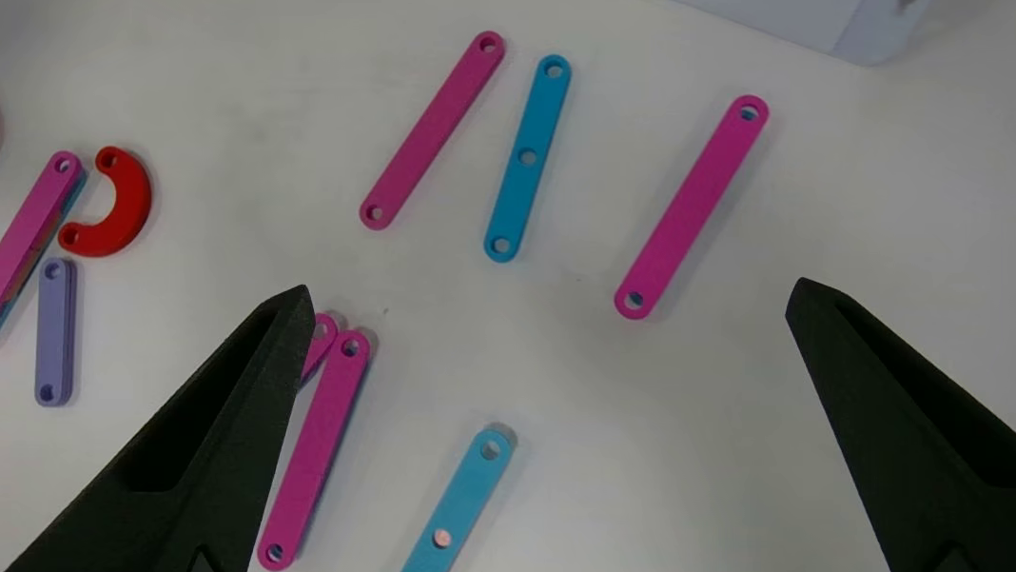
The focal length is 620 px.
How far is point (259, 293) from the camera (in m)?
0.348
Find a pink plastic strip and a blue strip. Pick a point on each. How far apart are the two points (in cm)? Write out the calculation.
Pink plastic strip: at (737, 132), depth ≈ 31.1 cm
Blue strip: at (551, 80), depth ≈ 33.3 cm
Difference in the image plane ≈ 9.9 cm
Depth difference = 33.3 − 31.1 = 2.2 cm
Straight-line distance = √(difference in the image plane² + depth difference²) = √(9.9² + 2.2²) = 10.1 cm
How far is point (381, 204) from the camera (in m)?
0.338
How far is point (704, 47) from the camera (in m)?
0.332
